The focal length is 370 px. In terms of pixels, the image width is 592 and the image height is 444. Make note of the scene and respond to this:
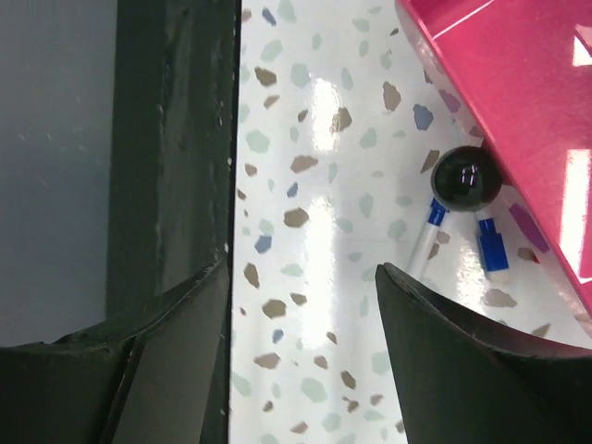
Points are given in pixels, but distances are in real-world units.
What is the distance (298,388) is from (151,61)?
0.286 metres

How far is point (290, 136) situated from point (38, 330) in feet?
0.971

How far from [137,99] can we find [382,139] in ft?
0.670

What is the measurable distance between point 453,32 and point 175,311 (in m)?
0.181

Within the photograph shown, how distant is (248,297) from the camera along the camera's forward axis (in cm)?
28.2

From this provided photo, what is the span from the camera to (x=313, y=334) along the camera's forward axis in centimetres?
26.8

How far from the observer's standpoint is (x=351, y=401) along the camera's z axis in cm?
26.1

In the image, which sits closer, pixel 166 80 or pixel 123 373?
pixel 123 373

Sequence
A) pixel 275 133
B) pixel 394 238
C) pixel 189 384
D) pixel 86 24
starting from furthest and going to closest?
pixel 86 24, pixel 275 133, pixel 394 238, pixel 189 384

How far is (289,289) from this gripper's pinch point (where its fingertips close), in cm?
12.7

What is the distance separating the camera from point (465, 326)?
8.2 centimetres

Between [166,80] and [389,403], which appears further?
[166,80]

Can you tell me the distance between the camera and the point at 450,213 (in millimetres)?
242

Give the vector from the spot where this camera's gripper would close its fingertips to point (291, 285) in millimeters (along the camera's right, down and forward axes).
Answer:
(-7, 25, 123)

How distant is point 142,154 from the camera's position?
300mm

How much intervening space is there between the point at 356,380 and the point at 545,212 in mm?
166

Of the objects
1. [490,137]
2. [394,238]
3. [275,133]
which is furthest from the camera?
[275,133]

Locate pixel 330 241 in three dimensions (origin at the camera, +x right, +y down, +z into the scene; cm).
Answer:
(2.0, 1.0, 26.5)

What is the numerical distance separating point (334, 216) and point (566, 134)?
0.144 meters

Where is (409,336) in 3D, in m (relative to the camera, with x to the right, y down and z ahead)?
(0.031, 0.031, 0.104)

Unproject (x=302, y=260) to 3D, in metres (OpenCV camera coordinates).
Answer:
(-0.001, 0.024, 0.270)

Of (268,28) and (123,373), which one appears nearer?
(123,373)

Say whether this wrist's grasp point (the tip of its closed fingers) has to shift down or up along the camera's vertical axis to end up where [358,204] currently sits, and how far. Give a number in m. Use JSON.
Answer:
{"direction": "up", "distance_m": 0.034}

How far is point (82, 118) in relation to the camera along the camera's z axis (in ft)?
1.044

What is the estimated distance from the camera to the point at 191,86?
0.948ft

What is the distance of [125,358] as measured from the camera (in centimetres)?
6.6

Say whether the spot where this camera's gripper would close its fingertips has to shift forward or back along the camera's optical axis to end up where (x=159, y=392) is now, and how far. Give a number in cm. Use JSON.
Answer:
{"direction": "back", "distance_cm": 6.8}
